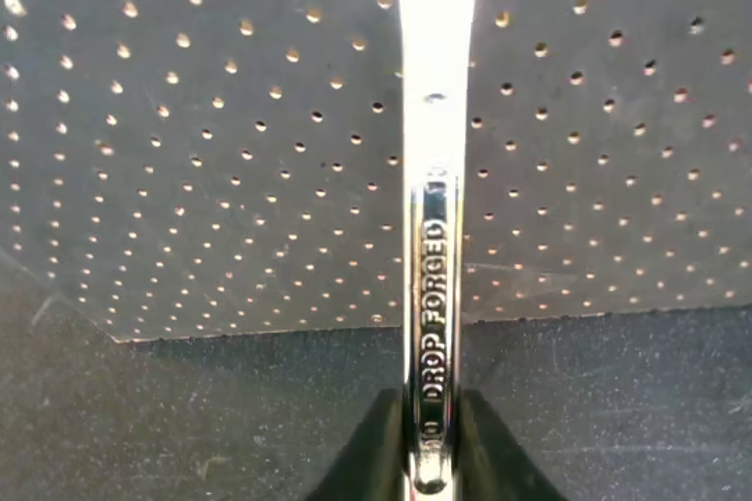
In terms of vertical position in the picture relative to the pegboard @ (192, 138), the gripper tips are further down.
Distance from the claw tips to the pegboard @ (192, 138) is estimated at 16.4 cm.
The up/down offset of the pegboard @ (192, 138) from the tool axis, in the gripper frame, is 3.1 cm up.
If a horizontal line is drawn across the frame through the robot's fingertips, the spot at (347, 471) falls below it.
